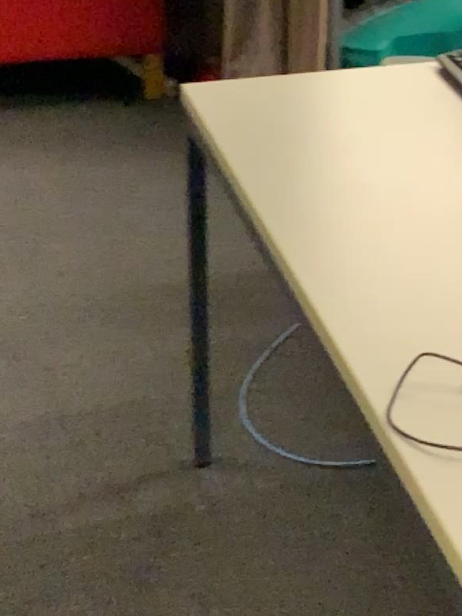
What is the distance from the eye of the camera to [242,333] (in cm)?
265

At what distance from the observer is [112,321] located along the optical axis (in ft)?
8.88

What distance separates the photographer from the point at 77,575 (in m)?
2.06

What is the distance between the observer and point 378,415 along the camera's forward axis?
1.21 meters

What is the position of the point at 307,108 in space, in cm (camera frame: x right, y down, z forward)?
(11, -29, 184)

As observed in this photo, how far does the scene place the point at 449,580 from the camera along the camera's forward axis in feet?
6.08

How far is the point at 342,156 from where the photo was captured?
1.70 m

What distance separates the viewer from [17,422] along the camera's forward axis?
2415mm

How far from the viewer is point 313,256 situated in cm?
146

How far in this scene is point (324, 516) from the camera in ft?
7.17
